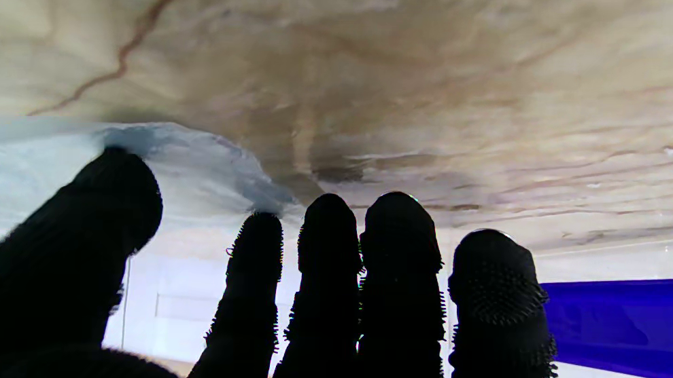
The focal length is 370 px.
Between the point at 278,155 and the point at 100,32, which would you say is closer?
the point at 100,32

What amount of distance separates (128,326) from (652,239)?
52.4cm

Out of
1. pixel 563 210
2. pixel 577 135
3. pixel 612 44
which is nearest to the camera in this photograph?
pixel 612 44

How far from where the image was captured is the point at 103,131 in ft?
0.273

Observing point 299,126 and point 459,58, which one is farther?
point 299,126

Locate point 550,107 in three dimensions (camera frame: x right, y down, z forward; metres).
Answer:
(0.035, -0.013, 0.064)

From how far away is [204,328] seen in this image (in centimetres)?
42.4

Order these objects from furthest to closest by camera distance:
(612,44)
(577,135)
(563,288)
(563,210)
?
(563,288) > (563,210) > (577,135) > (612,44)

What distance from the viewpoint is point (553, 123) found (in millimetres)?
69

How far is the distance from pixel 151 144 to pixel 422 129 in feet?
0.209

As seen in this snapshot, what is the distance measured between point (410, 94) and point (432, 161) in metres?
0.029

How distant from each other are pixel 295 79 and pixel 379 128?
0.071 ft

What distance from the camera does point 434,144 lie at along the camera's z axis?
0.080m

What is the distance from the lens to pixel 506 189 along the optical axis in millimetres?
104

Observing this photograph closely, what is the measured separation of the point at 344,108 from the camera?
2.69 inches

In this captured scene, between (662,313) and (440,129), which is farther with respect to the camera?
(662,313)

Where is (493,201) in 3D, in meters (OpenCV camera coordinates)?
(0.048, 0.004, 0.117)

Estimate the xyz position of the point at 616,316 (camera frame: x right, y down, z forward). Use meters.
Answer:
(0.097, 0.045, 0.134)

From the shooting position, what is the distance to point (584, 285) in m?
0.147

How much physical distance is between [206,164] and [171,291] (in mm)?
412

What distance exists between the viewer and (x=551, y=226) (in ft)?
0.458

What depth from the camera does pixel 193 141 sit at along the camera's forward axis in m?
0.085

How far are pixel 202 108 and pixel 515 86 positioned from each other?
0.055 meters
